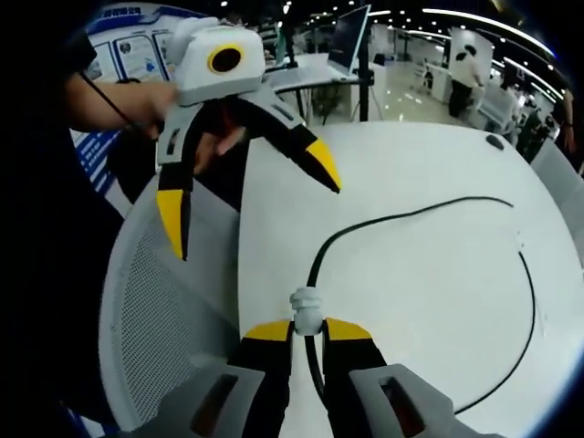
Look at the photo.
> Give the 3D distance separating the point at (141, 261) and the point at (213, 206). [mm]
166mm
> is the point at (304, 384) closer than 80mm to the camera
no
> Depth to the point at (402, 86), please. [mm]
3000mm
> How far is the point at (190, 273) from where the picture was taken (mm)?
249mm
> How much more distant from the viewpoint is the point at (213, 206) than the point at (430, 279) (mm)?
86mm
